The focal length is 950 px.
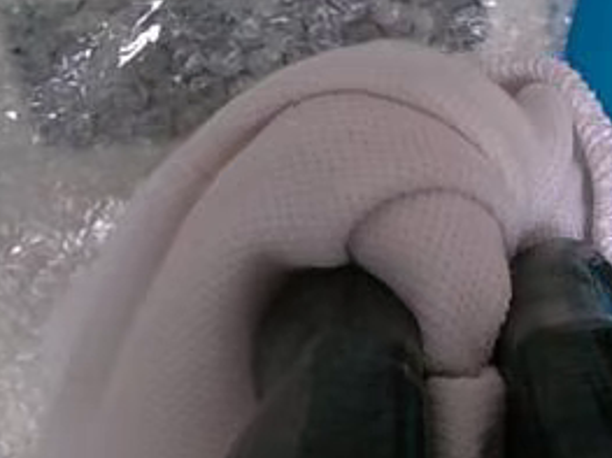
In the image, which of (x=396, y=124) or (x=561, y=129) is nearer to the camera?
(x=396, y=124)

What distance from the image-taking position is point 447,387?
0.08 meters

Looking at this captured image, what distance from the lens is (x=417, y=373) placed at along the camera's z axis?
7.2 cm

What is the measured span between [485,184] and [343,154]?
0.045 feet

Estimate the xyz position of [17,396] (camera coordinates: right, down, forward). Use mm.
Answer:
(-103, 60, 354)

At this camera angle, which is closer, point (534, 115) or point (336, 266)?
point (336, 266)

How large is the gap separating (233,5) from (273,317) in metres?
0.22

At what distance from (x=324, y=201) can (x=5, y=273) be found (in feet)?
0.88

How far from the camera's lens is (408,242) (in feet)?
0.26

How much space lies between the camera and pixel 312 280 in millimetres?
84

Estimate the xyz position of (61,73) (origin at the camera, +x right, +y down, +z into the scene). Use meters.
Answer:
(-0.074, -0.048, 0.298)

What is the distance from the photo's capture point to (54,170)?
31.4 cm

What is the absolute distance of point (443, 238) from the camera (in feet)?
0.26

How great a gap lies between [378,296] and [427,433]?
1.2 cm

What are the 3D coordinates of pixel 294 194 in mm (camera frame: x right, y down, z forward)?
(-1, -3, 84)

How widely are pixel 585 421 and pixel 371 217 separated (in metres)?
0.03

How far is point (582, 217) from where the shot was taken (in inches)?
4.33

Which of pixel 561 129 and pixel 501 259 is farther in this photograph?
pixel 561 129

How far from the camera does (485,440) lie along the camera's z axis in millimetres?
73

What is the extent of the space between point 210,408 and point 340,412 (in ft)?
0.09

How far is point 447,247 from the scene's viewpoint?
8.0 cm
